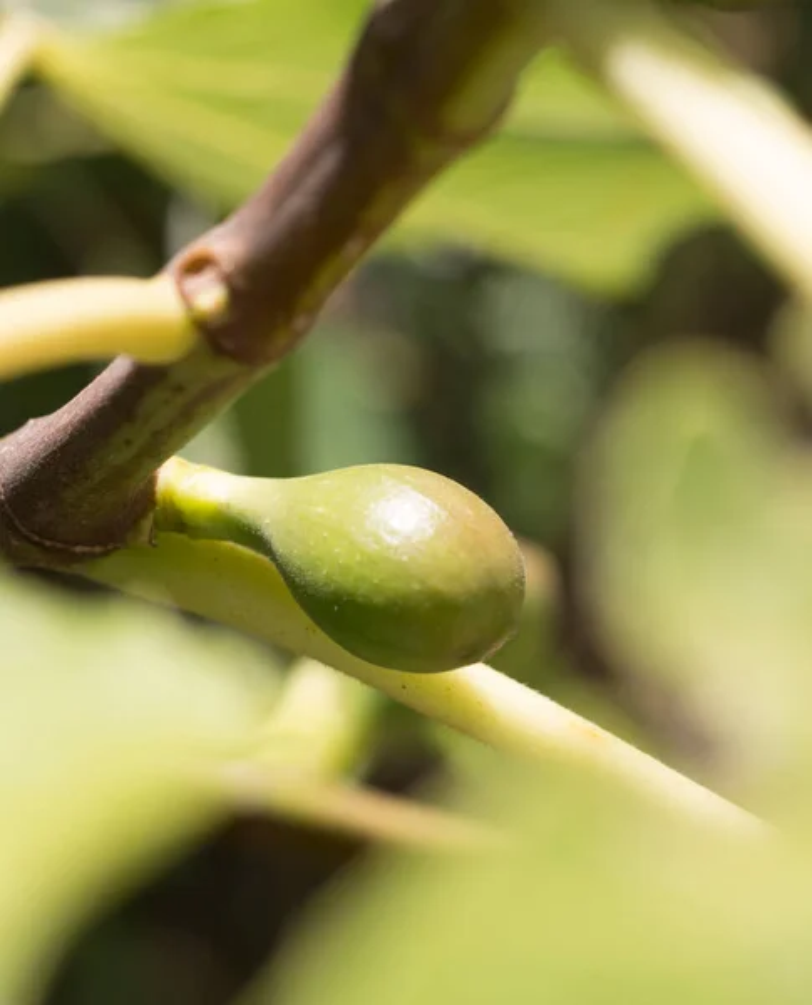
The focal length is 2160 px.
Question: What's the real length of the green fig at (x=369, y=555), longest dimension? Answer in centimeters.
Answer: 3.9 cm

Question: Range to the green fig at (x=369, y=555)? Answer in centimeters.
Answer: 22.0 cm

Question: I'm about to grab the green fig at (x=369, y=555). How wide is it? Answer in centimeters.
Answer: 1.9 cm

